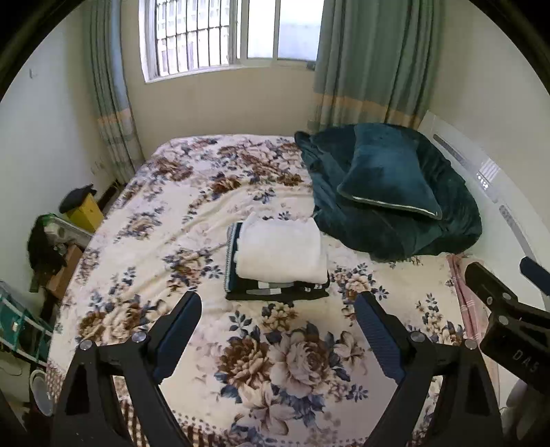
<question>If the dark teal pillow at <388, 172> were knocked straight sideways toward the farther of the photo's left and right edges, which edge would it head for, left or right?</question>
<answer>Left.</answer>
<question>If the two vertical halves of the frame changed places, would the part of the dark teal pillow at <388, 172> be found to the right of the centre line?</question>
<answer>No.</answer>
